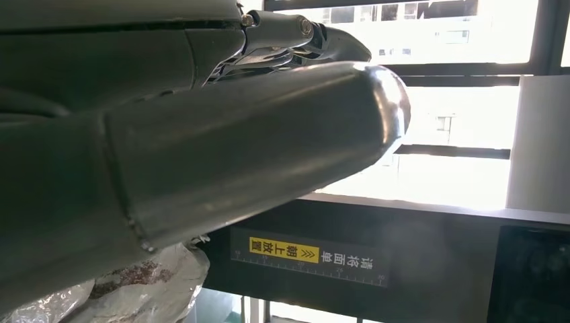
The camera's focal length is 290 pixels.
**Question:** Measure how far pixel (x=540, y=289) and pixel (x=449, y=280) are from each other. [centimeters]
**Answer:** Around 8.3 centimeters, point to point.

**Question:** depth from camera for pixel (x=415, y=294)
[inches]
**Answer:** Roughly 13.1 inches.

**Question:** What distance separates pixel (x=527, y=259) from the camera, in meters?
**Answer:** About 0.294 meters.

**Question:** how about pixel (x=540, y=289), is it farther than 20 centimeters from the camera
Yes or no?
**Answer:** Yes

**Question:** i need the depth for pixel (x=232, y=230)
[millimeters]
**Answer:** It's roughly 394 millimeters from the lens.

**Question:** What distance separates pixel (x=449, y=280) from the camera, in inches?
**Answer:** Roughly 12.5 inches from the viewpoint.

